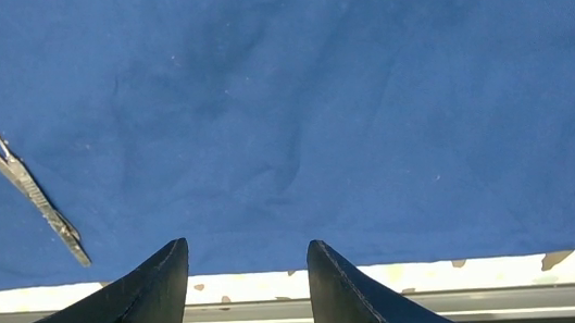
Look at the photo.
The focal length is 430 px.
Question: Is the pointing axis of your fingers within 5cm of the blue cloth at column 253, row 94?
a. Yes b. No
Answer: a

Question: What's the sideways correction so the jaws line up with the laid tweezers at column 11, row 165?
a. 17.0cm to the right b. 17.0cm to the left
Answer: b

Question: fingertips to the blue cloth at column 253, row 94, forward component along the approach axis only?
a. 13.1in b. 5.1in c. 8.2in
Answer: b

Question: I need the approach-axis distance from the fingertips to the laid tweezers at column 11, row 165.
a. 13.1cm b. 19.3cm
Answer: a

